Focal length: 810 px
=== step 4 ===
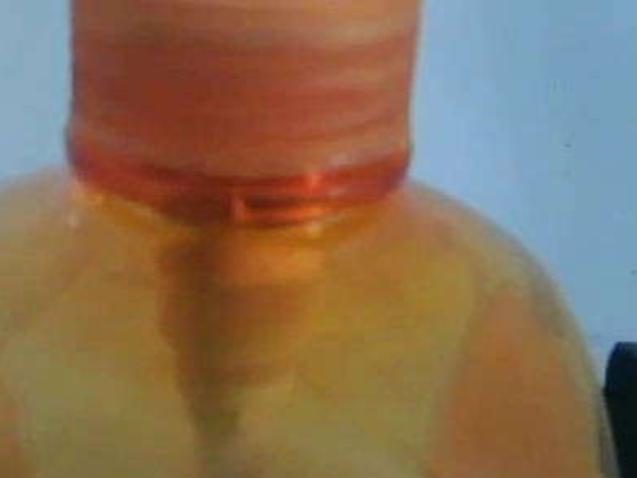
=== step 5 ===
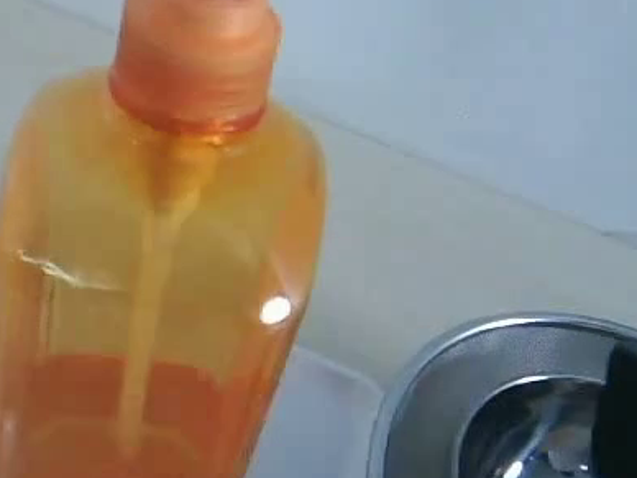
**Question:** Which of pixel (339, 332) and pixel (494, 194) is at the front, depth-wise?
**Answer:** pixel (339, 332)

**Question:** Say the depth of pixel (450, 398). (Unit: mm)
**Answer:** 330

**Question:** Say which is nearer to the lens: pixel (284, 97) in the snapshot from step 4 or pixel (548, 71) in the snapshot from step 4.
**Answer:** pixel (548, 71) in the snapshot from step 4

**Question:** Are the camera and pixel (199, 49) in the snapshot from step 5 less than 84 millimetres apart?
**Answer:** no

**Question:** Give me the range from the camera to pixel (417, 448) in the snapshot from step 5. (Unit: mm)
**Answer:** 313

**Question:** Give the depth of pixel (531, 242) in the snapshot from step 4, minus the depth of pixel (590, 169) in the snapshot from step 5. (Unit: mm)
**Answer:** -100

